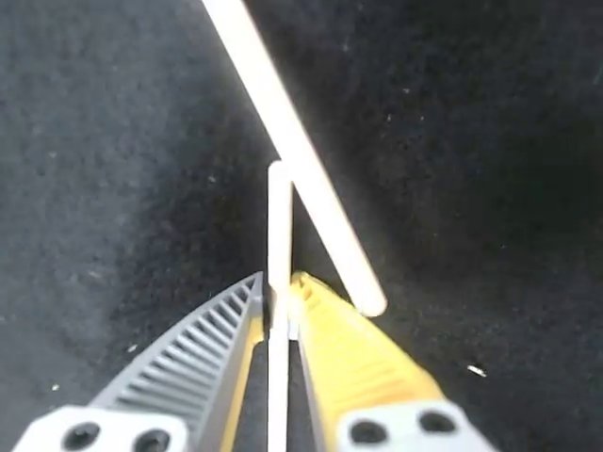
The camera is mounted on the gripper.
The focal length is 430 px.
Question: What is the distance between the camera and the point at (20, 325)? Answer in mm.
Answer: 137

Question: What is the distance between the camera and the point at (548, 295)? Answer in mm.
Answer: 114

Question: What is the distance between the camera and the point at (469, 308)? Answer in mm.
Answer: 118

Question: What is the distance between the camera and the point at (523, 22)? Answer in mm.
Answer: 92

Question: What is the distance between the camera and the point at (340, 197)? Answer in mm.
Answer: 111

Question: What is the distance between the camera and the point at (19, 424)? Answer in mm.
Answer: 153

